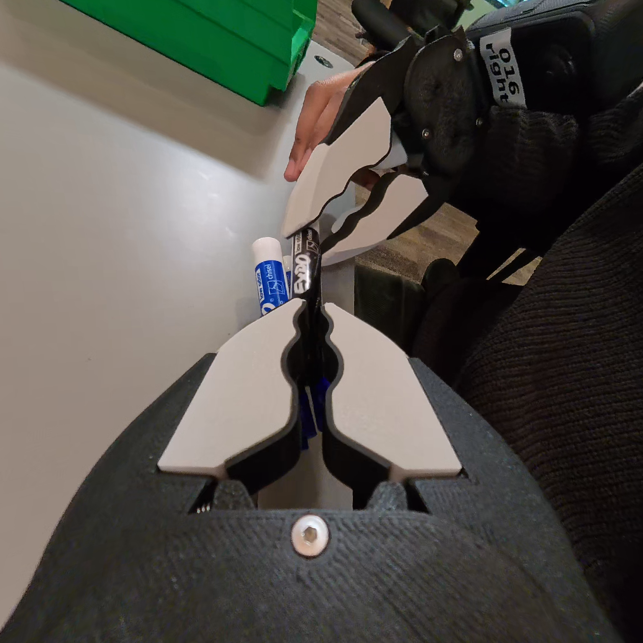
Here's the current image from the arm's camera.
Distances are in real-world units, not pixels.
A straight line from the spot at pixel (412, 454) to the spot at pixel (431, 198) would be 19.2 cm long.
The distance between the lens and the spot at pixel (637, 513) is 16.7 cm.
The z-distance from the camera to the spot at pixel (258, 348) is 9.7 cm.
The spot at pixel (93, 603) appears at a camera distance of 4.1 cm.
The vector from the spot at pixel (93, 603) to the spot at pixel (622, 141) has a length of 44.6 cm.
